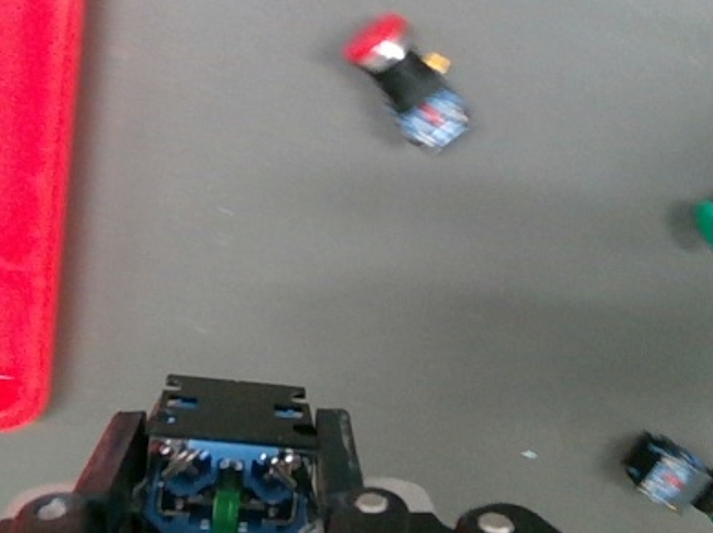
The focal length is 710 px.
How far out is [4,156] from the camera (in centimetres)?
41.4

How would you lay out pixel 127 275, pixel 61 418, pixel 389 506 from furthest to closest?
pixel 61 418
pixel 127 275
pixel 389 506

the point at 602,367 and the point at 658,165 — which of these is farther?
the point at 602,367

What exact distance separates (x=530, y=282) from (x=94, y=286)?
0.285m

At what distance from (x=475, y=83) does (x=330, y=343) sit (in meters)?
0.192

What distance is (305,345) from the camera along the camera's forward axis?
1.584 ft

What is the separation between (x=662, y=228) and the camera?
1.551 ft

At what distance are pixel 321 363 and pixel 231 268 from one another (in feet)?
0.300

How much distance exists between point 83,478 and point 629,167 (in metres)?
0.405

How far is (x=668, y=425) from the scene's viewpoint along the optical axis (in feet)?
1.737

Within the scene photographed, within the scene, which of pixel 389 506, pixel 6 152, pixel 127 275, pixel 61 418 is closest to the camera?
pixel 389 506

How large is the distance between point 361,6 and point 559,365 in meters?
0.273

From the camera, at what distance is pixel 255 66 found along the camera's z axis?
411 mm

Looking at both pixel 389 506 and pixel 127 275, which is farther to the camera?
pixel 127 275

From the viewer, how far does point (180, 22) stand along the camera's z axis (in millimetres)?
396

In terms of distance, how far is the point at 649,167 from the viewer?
0.456 metres

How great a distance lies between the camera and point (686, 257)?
1.580ft

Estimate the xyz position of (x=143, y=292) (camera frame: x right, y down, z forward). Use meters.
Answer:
(-0.140, 0.017, 0.459)

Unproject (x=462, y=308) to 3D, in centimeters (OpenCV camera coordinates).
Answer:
(6.9, 2.7, 48.2)

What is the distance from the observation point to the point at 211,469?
140 millimetres

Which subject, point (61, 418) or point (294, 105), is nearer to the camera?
point (294, 105)

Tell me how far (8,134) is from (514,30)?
1.017 feet

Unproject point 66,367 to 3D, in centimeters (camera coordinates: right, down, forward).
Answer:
(-19.9, 7.0, 47.5)
